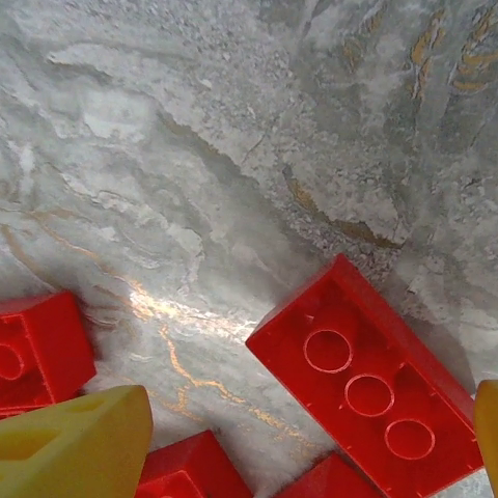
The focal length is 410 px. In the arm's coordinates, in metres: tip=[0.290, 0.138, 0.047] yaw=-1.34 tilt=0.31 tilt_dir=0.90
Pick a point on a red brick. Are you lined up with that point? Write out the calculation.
Red brick: at (369, 389)
Spot straight below the gripper: (321, 377)
Error right in the picture: about 0.012 m
Error up in the picture: about -0.004 m
Picture right, in the arm's axes = (cos(yaw), sin(yaw)) = (cos(-1.34), sin(-1.34)) = (0.229, -0.973)
Picture up, in the arm's axes = (-sin(yaw), cos(yaw)) = (0.973, 0.229)
Move = error right * picture right + error up * picture up = 0.012 * (0.229, -0.973) + (-0.004) * (0.973, 0.229) = (-0.001, -0.013) m
Goal = tip + move = (0.290, 0.138) + (-0.001, -0.013) = (0.289, 0.125) m
Length of the move = sqrt((-0.001)^2 + (-0.013)^2) = 0.013 m
Lined up (within 0.02 m)? 0.013 < 0.02, so yes
